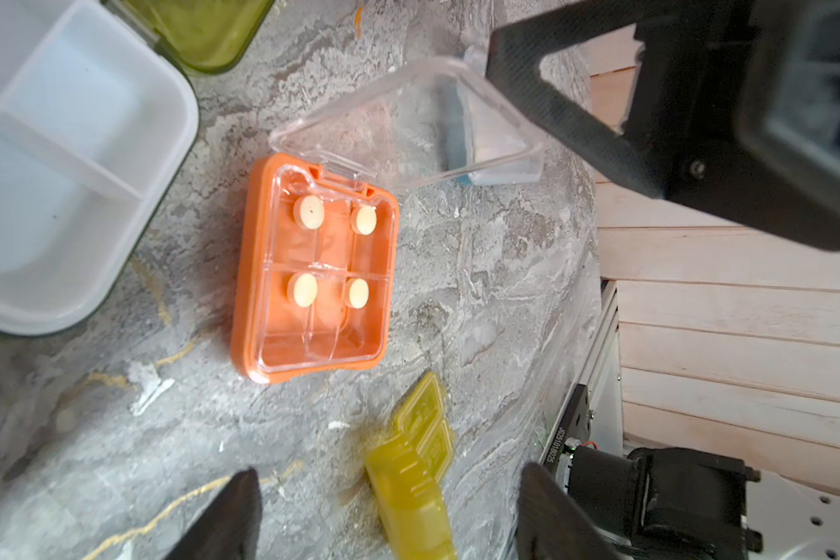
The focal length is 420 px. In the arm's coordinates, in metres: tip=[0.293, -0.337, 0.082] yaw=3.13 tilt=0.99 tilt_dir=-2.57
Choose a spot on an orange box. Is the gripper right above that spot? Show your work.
Orange box: pixel (289, 339)
Going straight down, the gripper lands at: (229, 414)
Error right in the image ≈ 0.012 m
Error up in the image ≈ 0.023 m
Image right, in the arm's axes = (cos(yaw), sin(yaw)) = (cos(3.13), sin(3.13)) = (-1.000, 0.012)
Image up, in the arm's axes = (-sin(yaw), cos(yaw)) = (-0.012, -1.000)
Move = error right × image right + error up × image up = 0.012 × (-1.000, 0.012) + 0.023 × (-0.012, -1.000) = (-0.012, -0.023) m
Goal = tip + move = (0.293, -0.337) + (-0.012, -0.023) = (0.281, -0.360) m
Distance to move = √((-0.012)² + (-0.023)²) = 0.026 m
Lined up (within 0.02 m)? 0.026 ≥ 0.02, so no
